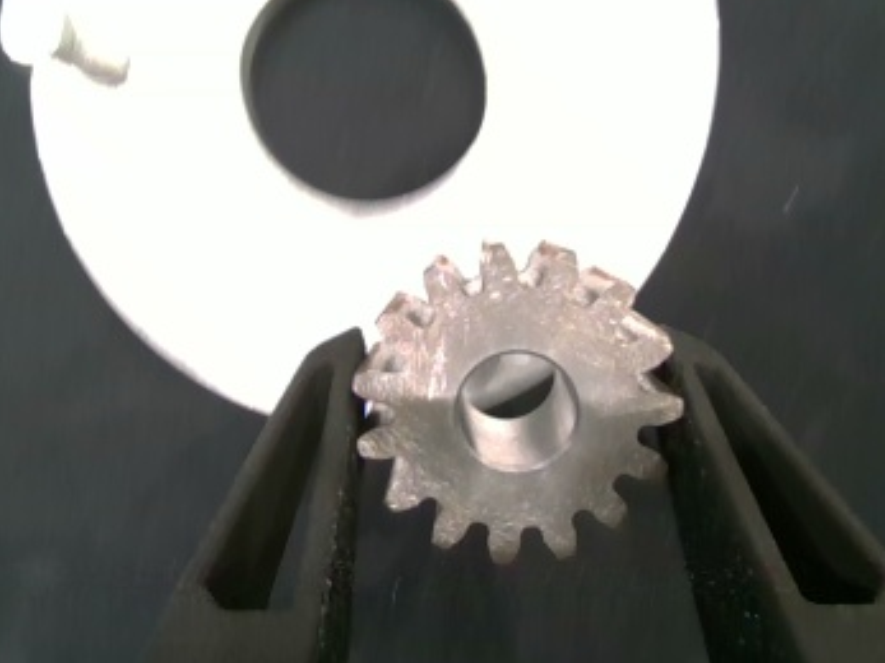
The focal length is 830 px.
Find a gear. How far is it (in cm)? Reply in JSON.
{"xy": [511, 442], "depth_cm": 11.1}
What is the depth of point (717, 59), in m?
0.165
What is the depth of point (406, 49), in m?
0.169
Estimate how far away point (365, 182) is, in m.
0.174
